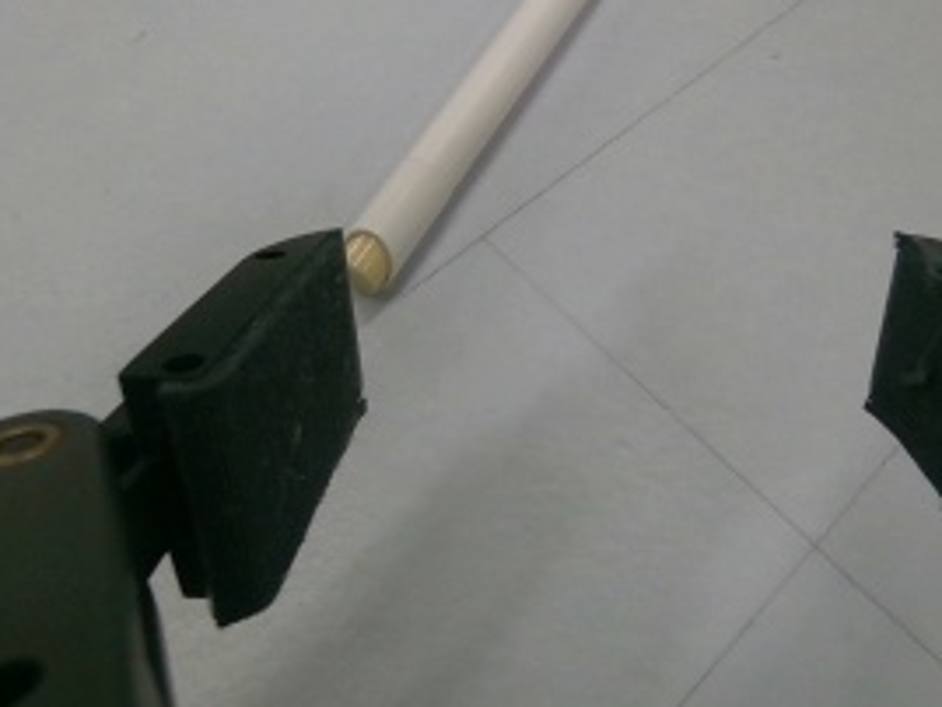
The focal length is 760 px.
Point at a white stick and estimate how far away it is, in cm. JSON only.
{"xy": [481, 106], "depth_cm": 17.1}
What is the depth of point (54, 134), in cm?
16.9
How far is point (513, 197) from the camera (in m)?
0.170
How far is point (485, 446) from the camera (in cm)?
14.4
